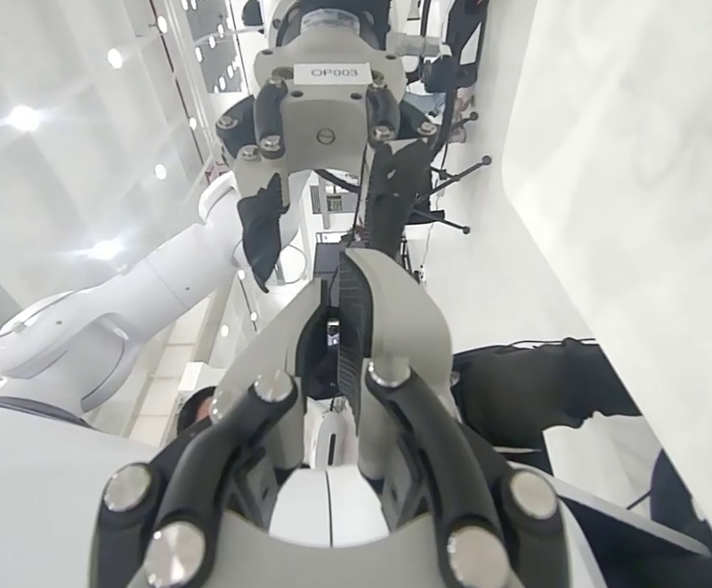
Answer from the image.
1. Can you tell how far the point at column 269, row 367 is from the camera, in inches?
around 3.7 in
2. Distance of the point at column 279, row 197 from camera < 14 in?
yep
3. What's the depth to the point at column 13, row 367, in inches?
around 15.7 in
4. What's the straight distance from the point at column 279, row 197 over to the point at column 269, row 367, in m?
around 0.081 m
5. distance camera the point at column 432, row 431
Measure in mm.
around 78 mm
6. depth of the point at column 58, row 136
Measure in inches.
around 161.0 in
